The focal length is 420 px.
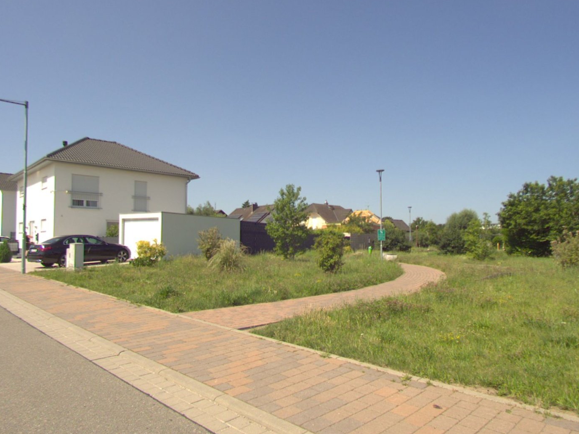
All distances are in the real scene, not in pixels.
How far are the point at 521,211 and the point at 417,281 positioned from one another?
25271 mm

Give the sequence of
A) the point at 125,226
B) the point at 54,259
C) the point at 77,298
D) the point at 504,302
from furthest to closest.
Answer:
1. the point at 125,226
2. the point at 54,259
3. the point at 77,298
4. the point at 504,302

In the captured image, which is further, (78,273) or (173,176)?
(173,176)

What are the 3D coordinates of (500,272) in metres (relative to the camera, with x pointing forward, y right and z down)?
(16.16, 7.96, 2.07)

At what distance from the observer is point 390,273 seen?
15.4m

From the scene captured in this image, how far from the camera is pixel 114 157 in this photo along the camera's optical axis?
28.8 meters

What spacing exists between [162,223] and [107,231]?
221 inches

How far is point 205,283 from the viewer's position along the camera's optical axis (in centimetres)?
1232

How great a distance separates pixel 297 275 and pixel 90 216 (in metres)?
16.9

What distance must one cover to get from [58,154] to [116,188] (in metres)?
3.81

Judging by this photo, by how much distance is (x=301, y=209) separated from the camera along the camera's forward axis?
23758 mm

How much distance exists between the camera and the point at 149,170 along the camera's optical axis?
28461 mm

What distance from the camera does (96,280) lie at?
1228 cm

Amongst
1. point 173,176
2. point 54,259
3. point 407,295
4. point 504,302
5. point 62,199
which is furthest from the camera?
point 173,176

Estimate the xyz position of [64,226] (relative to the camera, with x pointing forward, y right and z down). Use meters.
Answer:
(24.76, -13.55, 0.58)

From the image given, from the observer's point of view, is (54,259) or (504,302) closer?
(504,302)

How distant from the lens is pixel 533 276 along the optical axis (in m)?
13.8

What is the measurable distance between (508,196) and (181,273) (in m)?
30.6

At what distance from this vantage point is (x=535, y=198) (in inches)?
1316

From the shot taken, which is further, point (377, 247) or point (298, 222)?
point (377, 247)

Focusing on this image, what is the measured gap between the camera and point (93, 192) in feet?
85.6

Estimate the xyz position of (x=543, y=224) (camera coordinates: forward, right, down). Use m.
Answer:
(33.06, 19.51, 0.59)

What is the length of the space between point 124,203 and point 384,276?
19229mm
